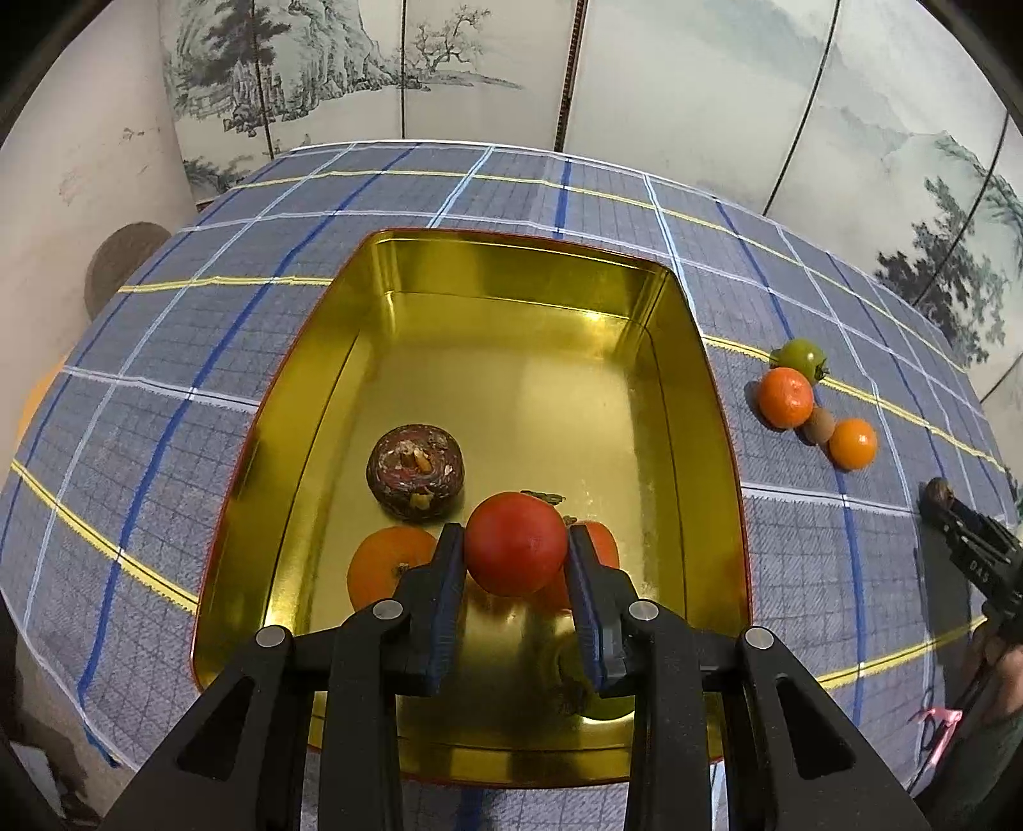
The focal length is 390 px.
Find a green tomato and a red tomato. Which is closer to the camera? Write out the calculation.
Green tomato: at (800, 353), depth ≈ 21.0 cm
Red tomato: at (516, 537), depth ≈ 9.8 cm
Compare the depths: 9.8 < 21.0
Answer: red tomato
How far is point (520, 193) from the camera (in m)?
0.337
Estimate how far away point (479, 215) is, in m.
0.302
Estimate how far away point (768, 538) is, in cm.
16.6
